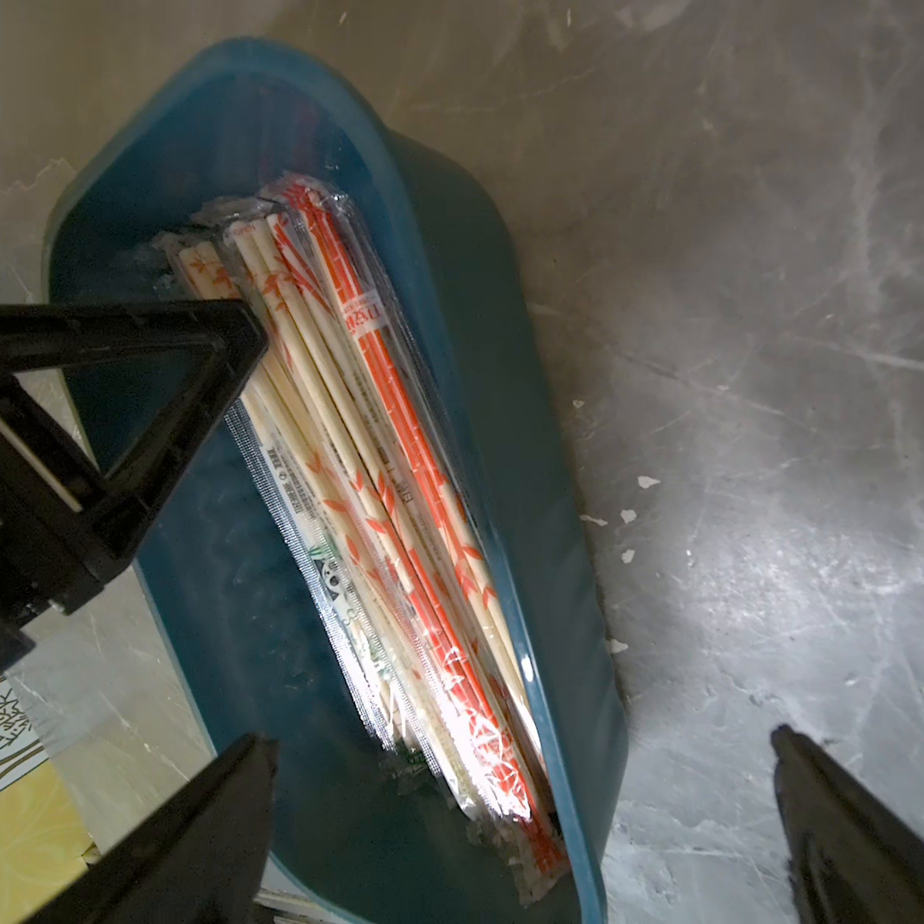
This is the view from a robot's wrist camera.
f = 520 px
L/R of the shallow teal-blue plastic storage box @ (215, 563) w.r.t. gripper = left
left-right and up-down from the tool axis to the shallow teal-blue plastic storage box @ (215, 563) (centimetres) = left by 12.2 / down by 4.4
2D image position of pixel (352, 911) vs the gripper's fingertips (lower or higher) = lower
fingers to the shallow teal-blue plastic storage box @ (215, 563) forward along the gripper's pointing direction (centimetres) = 11.4
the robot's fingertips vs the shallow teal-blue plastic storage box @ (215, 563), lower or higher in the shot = lower
